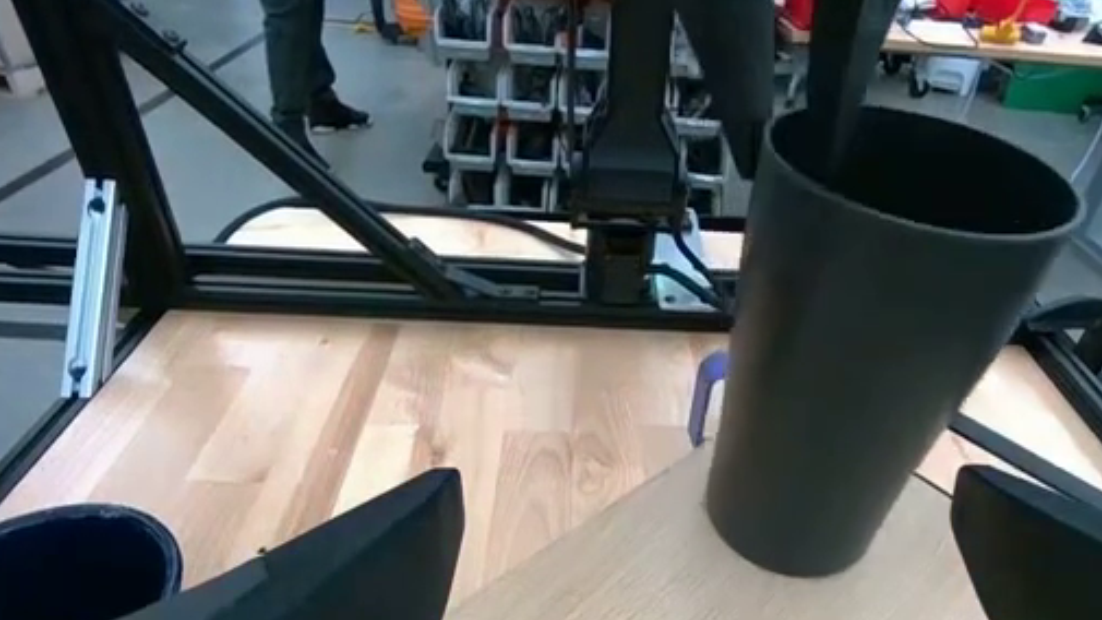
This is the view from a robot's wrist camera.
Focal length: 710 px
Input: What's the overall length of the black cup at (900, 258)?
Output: Approximately 14.0 centimetres.
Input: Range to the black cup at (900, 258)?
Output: That's 14.8 centimetres.
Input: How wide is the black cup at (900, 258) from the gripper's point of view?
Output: About 6.5 centimetres, judging by the image.
